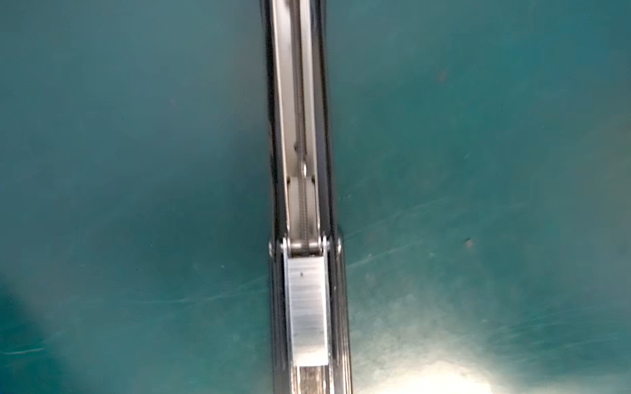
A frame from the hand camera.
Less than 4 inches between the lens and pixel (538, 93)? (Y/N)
N
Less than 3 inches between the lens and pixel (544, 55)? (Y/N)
N
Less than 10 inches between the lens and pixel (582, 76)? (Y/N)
Y
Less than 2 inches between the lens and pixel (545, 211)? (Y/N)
N
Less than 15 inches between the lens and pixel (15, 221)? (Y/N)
Y
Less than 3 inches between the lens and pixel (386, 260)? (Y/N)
N
